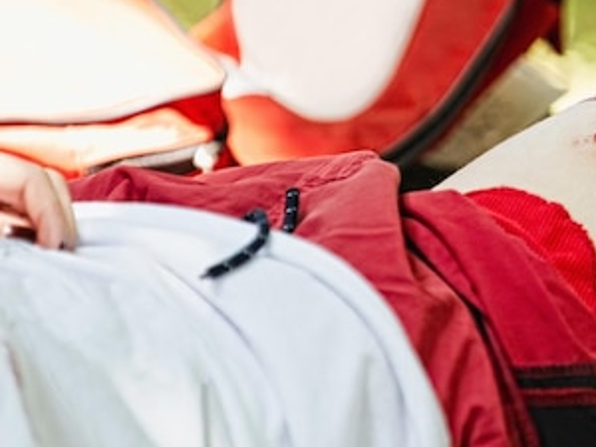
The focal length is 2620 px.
Distance of the black drawstring cord seen at [259, 237] from the lens, in meters? Format: JSON
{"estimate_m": 1.32}
